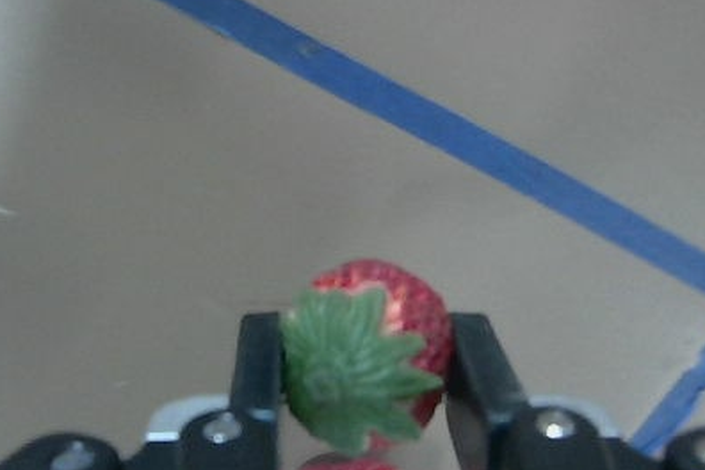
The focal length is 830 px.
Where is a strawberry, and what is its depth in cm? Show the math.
Location: (369, 342)
Endpoints: (366, 260), (366, 447)
Apparent size = 447 - 260 = 187 px
True size: about 3.3 cm
Depth = focal length * true size / apparent size = 830 * 3.3 / 187 = 14.6 cm
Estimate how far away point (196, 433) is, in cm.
11.0
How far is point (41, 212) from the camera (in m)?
0.213
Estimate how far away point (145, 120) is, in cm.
20.5
